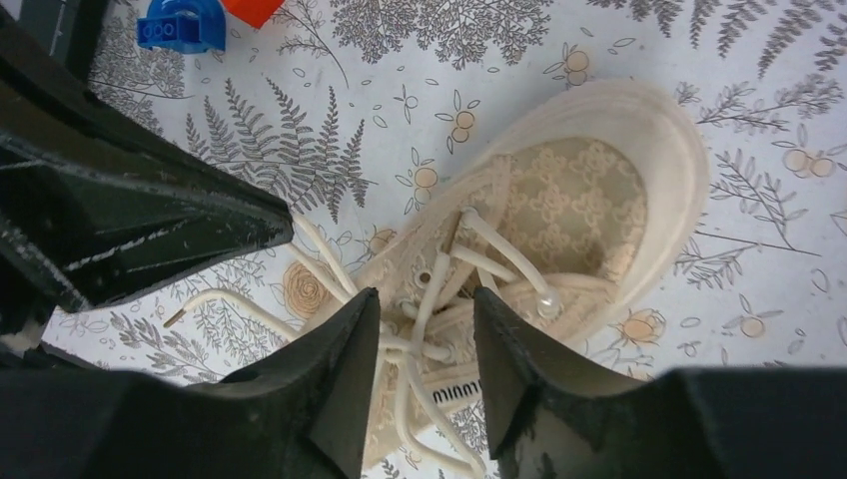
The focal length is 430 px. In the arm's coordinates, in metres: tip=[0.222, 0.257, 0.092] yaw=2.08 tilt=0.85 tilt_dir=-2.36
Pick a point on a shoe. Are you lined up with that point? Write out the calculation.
Shoe: pixel (565, 217)
Going straight down, the gripper lands at: (447, 284)
Offset right in the image: about 0.046 m
Offset up in the image: about 0.028 m
Image right, in the arm's axes = (cos(yaw), sin(yaw)) = (cos(2.08), sin(2.08)) = (-0.487, 0.873)
Image up, in the arm's axes = (-sin(yaw), cos(yaw)) = (-0.873, -0.487)
Move = offset right * image right + offset up * image up = 0.046 * (-0.487, 0.873) + 0.028 * (-0.873, -0.487) = (-0.047, 0.027) m
Target = tip + move = (0.222, 0.257) + (-0.047, 0.027) = (0.175, 0.284) m
Length of the move = sqrt((-0.047)^2 + 0.027^2) = 0.054 m
Lined up (within 0.02 m)? 0.054 >= 0.02, so no
